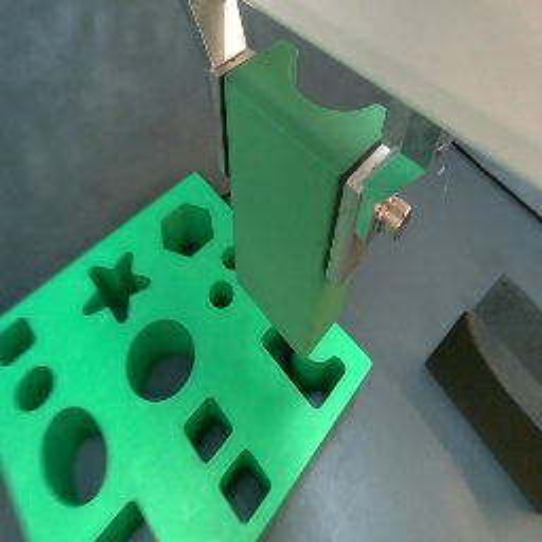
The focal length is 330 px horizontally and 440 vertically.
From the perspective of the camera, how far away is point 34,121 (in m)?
0.301

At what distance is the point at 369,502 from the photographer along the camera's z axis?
0.259m

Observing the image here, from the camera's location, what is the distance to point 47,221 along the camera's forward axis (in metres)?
0.319

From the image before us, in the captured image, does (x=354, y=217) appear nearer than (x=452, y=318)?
Yes

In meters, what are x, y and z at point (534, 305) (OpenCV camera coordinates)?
(0.256, 0.023, 0.311)

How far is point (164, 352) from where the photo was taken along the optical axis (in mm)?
297

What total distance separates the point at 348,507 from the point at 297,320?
0.512ft

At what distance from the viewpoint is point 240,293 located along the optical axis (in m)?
0.283

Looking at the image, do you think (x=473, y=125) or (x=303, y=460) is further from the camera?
(x=303, y=460)

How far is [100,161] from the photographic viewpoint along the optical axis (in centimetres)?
33.3

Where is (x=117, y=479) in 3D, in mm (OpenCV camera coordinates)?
(-95, 100, 213)

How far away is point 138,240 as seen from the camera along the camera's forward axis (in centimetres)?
30.4

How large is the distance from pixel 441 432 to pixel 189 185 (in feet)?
0.964

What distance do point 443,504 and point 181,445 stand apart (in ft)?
0.684

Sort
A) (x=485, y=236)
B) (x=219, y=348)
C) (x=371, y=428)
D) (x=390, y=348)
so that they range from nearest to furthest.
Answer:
(x=219, y=348) → (x=371, y=428) → (x=390, y=348) → (x=485, y=236)

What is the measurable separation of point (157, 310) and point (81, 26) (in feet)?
0.716

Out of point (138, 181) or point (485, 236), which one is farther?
point (485, 236)

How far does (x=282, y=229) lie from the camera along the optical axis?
142 mm

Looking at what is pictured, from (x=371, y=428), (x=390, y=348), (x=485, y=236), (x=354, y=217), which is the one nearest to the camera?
(x=354, y=217)

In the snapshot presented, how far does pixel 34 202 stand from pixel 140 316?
0.146 metres

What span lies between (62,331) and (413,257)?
35.4 cm

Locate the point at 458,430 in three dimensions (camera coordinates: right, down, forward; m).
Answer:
(0.170, 0.104, 0.289)

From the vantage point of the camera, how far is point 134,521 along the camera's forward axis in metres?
0.231
